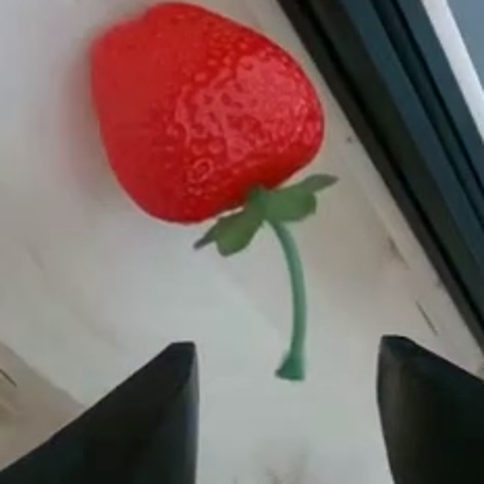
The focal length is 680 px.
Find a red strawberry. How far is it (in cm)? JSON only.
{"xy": [204, 109], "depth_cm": 11.2}
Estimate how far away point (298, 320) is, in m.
0.174
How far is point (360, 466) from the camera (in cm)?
21.2
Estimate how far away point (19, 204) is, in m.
0.129
